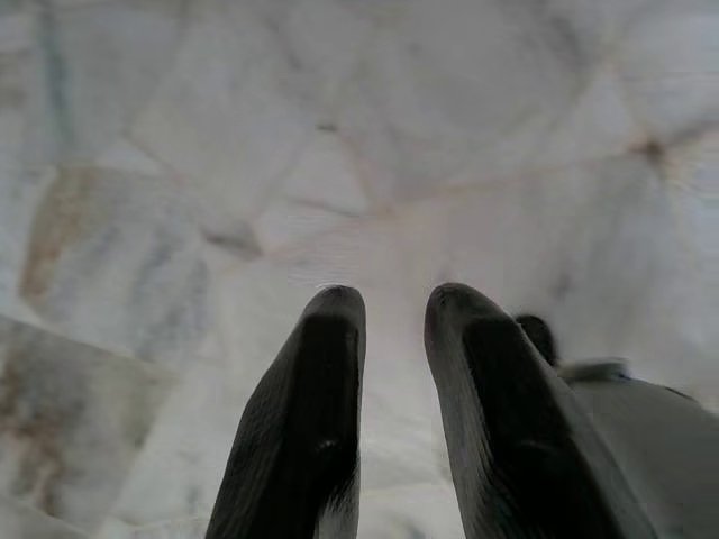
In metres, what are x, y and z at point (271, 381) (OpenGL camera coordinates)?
(-0.016, -0.020, -0.078)

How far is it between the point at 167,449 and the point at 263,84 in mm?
697

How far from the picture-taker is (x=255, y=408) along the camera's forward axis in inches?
2.96

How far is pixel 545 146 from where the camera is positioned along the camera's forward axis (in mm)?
659

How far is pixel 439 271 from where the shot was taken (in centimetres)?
68.6

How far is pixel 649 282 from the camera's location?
0.610 metres

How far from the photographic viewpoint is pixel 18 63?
0.970 meters

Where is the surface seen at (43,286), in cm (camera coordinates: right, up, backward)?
(-64.5, -3.9, -91.2)

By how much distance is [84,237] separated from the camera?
2.932 ft

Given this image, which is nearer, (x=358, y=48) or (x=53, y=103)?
(x=358, y=48)

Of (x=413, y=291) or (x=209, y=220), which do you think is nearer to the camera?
(x=413, y=291)

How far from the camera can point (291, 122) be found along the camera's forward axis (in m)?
0.813

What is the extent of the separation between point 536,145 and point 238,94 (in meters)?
0.536

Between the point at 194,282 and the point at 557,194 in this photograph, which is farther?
the point at 194,282

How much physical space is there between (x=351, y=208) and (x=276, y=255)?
0.156m

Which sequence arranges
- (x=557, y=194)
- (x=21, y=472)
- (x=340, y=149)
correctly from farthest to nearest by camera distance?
(x=21, y=472) → (x=340, y=149) → (x=557, y=194)

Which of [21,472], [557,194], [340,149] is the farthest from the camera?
[21,472]

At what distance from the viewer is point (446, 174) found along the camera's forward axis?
0.698m

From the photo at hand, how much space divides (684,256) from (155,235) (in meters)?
0.863

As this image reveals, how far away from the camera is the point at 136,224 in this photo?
86.7 centimetres

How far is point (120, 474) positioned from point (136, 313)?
12.07 inches

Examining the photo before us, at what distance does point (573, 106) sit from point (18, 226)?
107.2 cm

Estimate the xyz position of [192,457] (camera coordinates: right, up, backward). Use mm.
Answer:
(-308, -346, -820)
